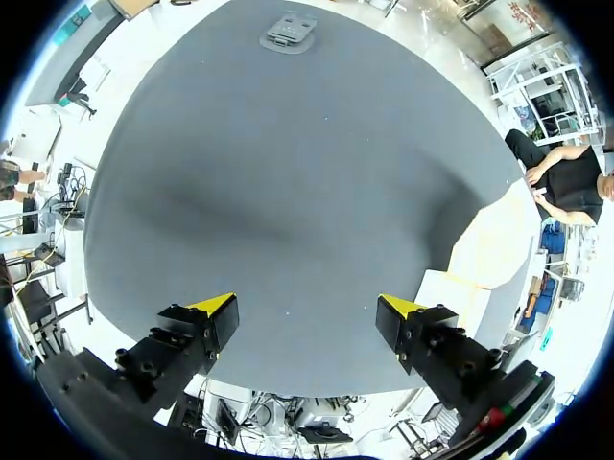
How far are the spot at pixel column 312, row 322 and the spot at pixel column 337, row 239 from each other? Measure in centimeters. 11.3
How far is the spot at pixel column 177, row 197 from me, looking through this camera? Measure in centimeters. 20.6
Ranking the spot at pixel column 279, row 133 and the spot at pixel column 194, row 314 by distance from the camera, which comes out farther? spot at pixel column 279, row 133
